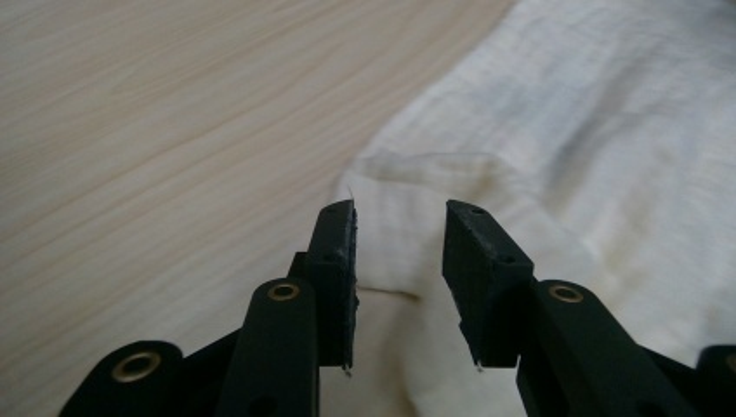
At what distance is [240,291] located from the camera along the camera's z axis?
0.15 metres

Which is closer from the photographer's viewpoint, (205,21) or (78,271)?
(78,271)

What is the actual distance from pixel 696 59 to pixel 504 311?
0.741 ft

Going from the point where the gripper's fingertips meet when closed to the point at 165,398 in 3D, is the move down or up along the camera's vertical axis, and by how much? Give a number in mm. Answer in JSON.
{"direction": "down", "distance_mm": 19}

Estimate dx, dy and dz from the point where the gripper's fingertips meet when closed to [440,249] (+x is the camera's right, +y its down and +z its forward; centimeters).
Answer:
(2.0, 0.9, 4.1)

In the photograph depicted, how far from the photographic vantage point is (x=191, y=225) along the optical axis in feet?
0.52

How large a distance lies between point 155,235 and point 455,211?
12.7 centimetres

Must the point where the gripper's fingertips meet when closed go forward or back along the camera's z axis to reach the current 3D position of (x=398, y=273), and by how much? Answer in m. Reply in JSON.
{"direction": "forward", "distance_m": 0.036}

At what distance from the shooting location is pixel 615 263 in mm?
152

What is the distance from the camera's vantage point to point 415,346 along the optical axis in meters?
0.14

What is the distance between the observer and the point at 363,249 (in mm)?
154

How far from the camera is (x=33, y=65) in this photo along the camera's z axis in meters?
0.20

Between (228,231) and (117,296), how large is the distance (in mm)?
47

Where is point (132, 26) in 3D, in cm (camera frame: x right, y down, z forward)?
(-13.4, -10.4, 21.3)

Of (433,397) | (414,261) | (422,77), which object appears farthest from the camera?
(422,77)

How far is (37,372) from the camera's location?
133 millimetres

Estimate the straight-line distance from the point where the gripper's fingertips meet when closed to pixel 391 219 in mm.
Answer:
47

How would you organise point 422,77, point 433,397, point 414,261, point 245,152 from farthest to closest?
point 422,77, point 245,152, point 414,261, point 433,397

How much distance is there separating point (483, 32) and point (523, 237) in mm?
126

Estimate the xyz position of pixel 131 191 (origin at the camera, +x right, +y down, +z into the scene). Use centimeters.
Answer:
(-10.5, -0.7, 16.5)

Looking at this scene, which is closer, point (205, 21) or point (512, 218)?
point (512, 218)

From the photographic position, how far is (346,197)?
16.5 cm

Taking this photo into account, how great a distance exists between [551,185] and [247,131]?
14.3cm

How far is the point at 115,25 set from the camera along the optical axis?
0.700 ft

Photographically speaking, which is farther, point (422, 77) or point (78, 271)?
point (422, 77)

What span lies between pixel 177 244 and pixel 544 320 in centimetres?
14.2

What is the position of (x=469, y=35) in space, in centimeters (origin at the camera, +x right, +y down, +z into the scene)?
(5.7, -9.8, 21.2)
